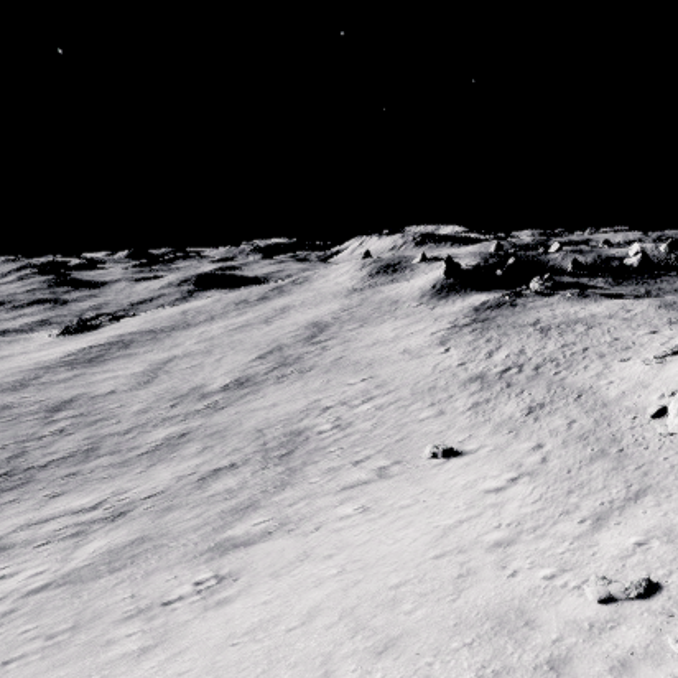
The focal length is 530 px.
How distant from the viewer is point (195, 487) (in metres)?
27.3

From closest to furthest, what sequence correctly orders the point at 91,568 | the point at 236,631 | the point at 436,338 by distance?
the point at 236,631, the point at 91,568, the point at 436,338

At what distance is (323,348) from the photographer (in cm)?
5479

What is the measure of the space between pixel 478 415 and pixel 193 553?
54.7ft

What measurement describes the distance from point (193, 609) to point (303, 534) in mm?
5024

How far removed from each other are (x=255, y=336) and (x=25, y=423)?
1220 inches

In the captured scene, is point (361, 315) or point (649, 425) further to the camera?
point (361, 315)

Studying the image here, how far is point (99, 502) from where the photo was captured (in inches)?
1056

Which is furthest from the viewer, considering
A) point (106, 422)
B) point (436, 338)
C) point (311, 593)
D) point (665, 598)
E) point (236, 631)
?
point (436, 338)

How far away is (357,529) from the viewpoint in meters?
18.3

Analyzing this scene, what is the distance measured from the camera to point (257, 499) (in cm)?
2396

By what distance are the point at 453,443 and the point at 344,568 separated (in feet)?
39.4

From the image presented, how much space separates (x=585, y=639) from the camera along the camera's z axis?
32.3 ft

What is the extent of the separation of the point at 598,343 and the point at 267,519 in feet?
92.9

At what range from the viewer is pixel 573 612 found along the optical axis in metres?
10.8

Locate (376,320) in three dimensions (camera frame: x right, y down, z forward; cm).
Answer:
(460, -227, 6581)

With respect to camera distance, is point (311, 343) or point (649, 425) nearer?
point (649, 425)

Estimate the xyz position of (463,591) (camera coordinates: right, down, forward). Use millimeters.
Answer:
(2949, 6026, 12601)

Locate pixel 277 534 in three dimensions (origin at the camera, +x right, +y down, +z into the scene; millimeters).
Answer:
(-2265, 7157, 19322)

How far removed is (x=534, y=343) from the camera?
41875 millimetres

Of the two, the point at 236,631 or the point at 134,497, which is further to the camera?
the point at 134,497

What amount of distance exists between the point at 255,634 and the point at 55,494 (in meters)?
20.6

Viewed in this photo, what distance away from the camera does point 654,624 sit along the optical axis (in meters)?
9.84
